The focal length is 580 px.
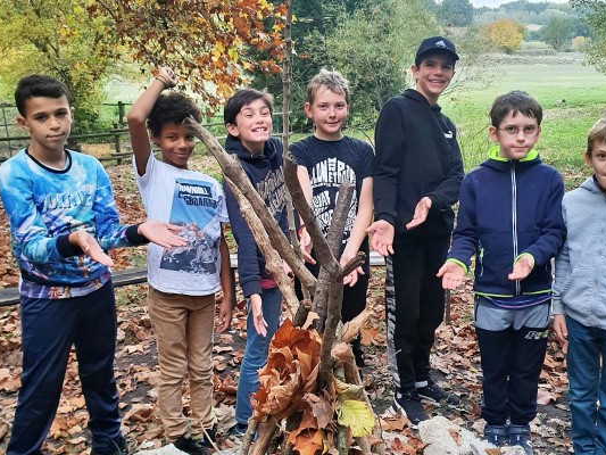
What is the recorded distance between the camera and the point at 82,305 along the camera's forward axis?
2.79 metres

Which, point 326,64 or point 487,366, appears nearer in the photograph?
point 487,366

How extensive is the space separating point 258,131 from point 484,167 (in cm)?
119

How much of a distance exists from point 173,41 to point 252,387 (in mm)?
5514

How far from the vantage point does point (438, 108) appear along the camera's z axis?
3411mm

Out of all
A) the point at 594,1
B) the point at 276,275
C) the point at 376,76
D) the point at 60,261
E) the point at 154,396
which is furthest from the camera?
the point at 594,1

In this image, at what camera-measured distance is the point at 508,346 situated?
302 cm

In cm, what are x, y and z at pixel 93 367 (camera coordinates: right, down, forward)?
(-105, 71, 296)

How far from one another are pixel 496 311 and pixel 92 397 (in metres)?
2.10

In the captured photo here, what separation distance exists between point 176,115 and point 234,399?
2.03 metres

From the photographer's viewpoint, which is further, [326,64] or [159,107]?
[326,64]

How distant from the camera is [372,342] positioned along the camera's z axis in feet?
15.9

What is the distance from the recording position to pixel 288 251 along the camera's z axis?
75.2 inches

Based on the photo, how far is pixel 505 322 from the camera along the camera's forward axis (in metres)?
2.92

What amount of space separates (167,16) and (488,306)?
5.78 meters

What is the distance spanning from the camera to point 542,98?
28393 millimetres

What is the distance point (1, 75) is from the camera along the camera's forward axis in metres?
15.6

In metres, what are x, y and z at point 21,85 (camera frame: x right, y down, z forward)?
(-1.29, -0.65, 2.71)

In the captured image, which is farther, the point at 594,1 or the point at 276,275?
the point at 594,1

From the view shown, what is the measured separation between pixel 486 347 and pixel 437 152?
44.7 inches

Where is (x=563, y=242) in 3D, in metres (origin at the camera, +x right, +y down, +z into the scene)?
(1.32, 0.08, 2.90)

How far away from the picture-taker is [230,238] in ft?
27.7

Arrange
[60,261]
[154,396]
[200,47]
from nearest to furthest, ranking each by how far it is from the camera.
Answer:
[60,261] < [154,396] < [200,47]
